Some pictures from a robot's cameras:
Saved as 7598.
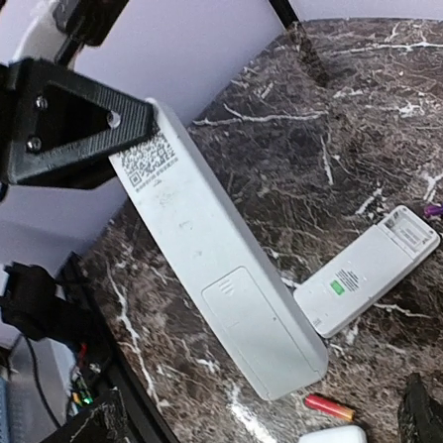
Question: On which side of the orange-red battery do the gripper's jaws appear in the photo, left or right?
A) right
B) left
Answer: B

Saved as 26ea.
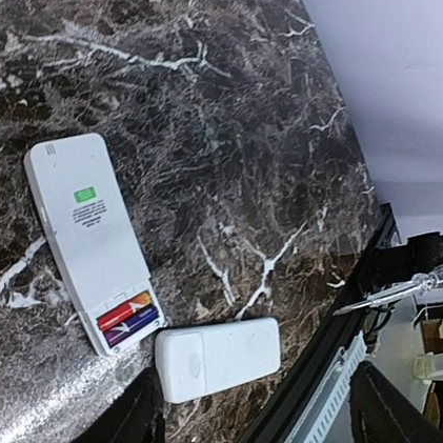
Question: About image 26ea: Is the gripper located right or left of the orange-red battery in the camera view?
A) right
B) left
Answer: A

